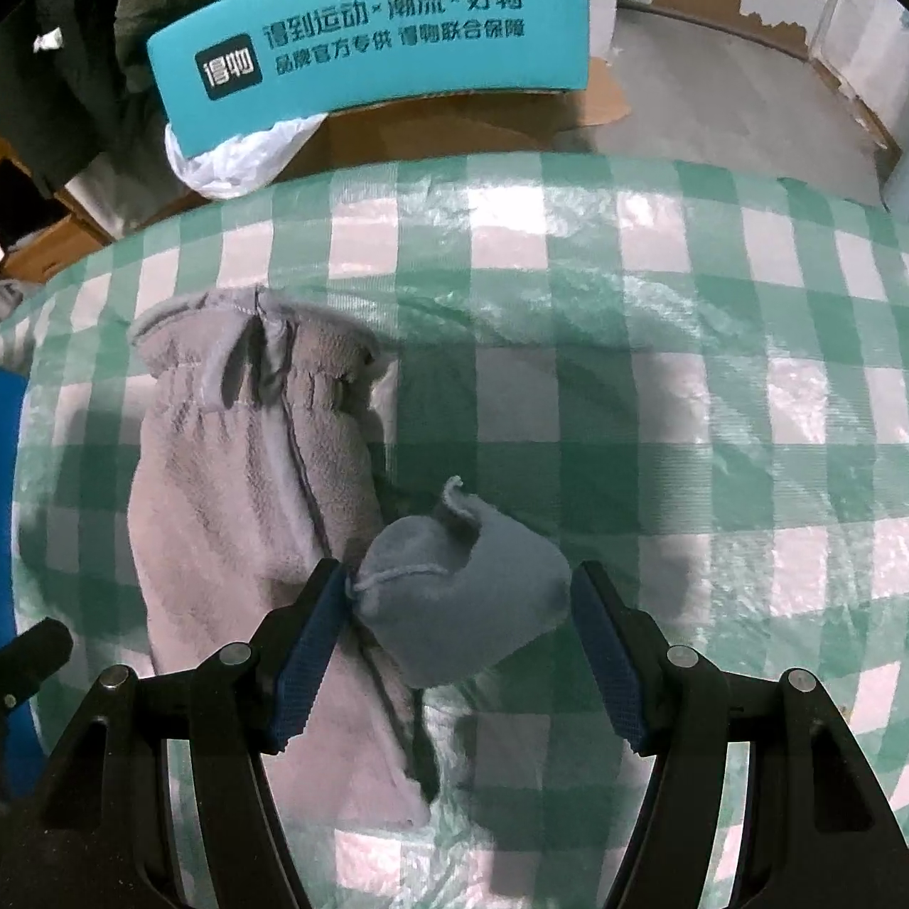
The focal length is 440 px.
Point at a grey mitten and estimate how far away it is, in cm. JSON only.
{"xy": [452, 588], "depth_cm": 10.5}
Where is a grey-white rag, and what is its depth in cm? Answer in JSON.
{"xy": [251, 482], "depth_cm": 11.8}
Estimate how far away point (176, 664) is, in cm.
11.8
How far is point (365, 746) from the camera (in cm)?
12.1
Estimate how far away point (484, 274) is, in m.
0.158
